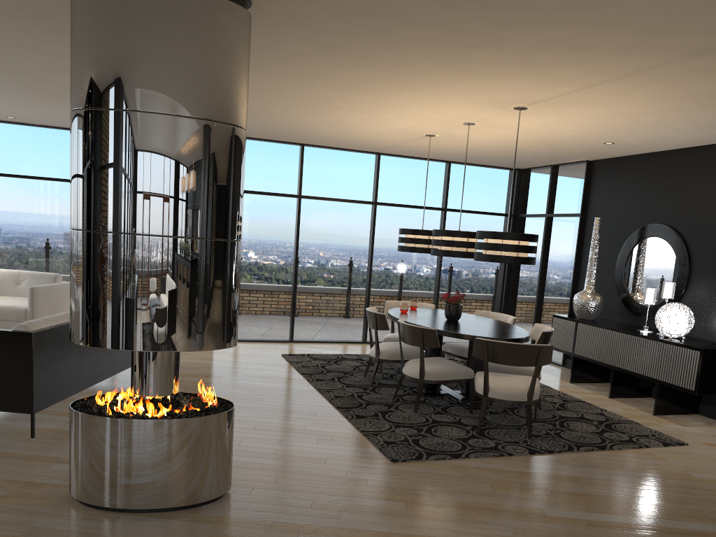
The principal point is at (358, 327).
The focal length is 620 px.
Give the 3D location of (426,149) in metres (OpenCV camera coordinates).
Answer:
(0.90, -2.33, 8.05)

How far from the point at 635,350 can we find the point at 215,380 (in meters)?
4.35

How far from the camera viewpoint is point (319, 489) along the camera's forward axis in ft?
12.5

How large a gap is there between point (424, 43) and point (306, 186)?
4.88 metres

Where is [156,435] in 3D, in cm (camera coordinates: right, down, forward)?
(-106, 57, 325)

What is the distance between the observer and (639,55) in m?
3.68

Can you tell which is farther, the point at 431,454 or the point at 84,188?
the point at 431,454

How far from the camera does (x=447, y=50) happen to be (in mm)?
3848

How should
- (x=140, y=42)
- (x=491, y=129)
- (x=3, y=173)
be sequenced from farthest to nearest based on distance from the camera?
(x=3, y=173), (x=491, y=129), (x=140, y=42)

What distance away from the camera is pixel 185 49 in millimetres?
2997

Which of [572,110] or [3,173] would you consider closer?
[572,110]

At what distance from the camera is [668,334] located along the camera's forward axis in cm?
613

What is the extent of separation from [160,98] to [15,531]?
2.24 metres

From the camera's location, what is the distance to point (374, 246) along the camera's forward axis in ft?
29.3

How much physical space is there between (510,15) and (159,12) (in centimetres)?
175

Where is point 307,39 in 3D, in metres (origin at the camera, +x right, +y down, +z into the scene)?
(-0.31, -1.79, 3.83)

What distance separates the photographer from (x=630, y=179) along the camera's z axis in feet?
24.0

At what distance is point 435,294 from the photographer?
9.33m

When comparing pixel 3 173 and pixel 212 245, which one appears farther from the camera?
pixel 3 173

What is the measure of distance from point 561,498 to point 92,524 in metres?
2.76

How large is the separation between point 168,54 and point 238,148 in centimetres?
55

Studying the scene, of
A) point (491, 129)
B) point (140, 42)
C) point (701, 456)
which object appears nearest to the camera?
point (140, 42)

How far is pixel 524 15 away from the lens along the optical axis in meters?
3.18
